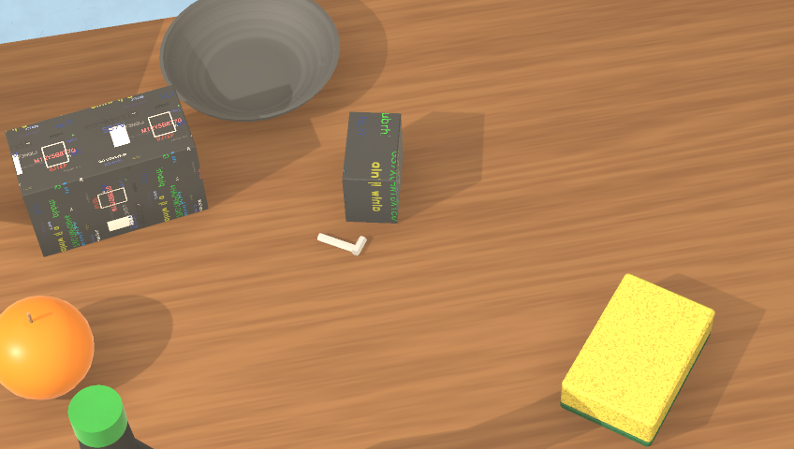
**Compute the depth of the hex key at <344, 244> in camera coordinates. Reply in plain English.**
Close to 1.26 m.

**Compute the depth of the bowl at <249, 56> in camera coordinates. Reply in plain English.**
Close to 1.38 m.

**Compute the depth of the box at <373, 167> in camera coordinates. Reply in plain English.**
Close to 1.24 m.

